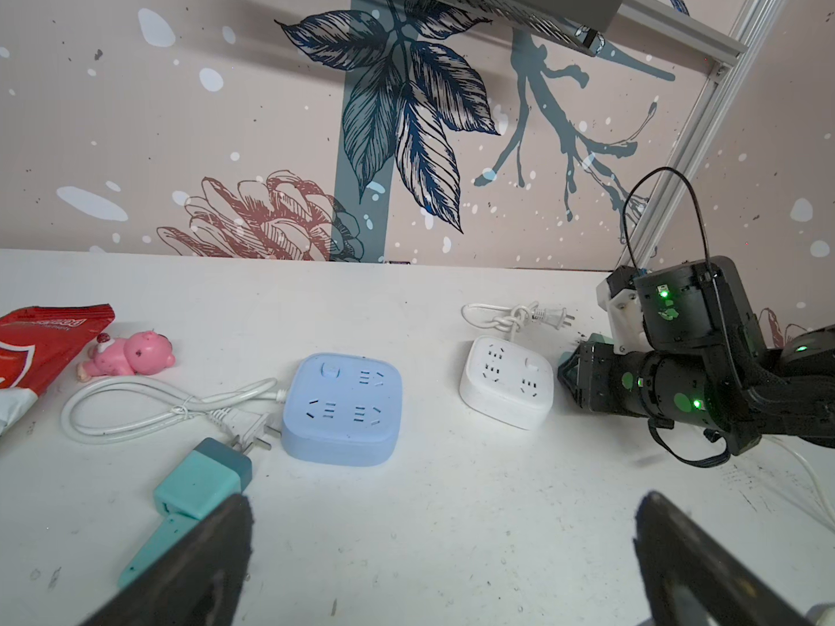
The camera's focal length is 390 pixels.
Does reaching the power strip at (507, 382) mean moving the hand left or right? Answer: Right.
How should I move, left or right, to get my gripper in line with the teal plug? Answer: Left.
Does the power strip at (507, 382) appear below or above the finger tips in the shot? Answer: Above.
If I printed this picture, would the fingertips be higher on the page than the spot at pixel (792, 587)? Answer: Yes.
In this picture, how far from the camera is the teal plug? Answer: Around 26.3 centimeters.
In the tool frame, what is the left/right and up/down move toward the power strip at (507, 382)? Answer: 7.4 centimeters to the right, 18.1 centimeters down.
